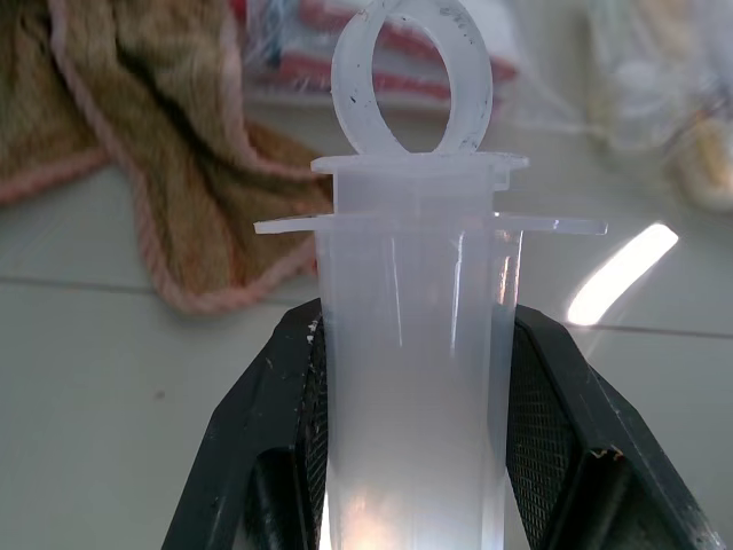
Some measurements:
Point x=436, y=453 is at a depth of 3.4in.
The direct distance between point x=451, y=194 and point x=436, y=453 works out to 1.9in.
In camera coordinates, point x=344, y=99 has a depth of 3.2in.
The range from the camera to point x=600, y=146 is 14.8in.
